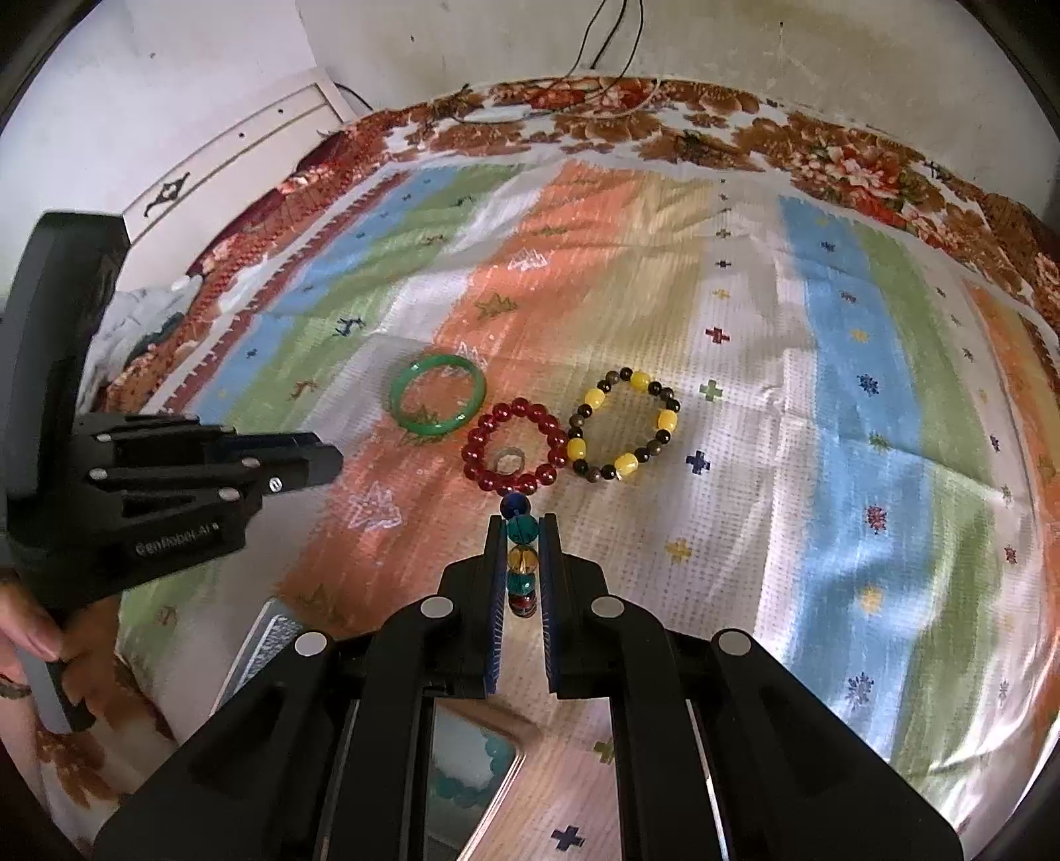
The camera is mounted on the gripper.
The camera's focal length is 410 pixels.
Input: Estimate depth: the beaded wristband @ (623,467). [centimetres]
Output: 23.9 centimetres
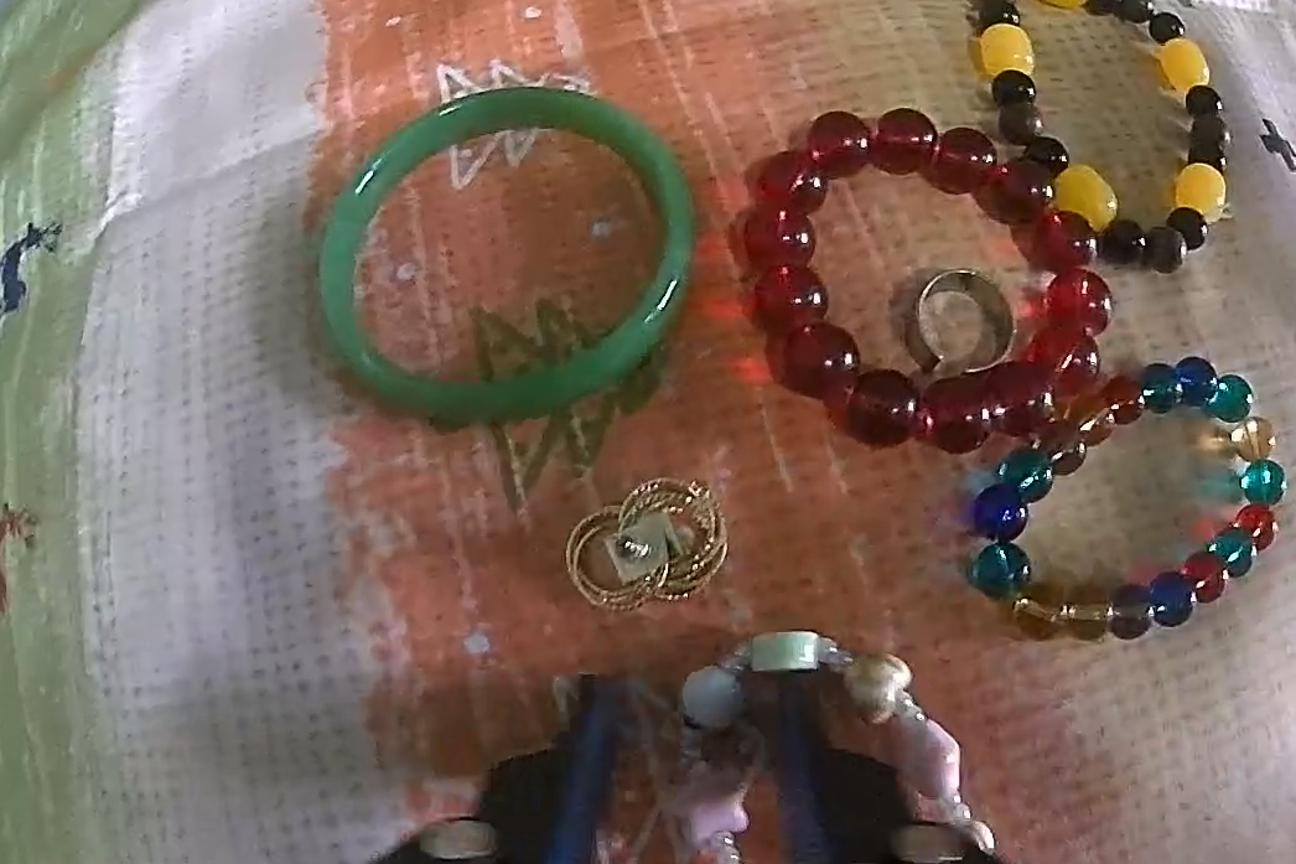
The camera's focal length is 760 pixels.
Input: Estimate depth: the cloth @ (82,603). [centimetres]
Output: 11.9 centimetres
